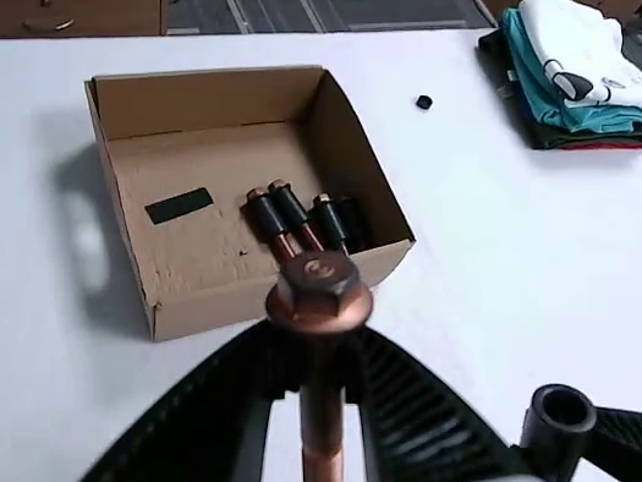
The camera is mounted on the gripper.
The camera sees the copper bolt near (x=321, y=428) at a depth of 13 centimetres.
Depth-wise, point (x=184, y=233) exceeds point (x=332, y=289) by 33 centimetres.
In this photo, of point (x=585, y=322) and point (x=470, y=481), the more distant one is point (x=585, y=322).
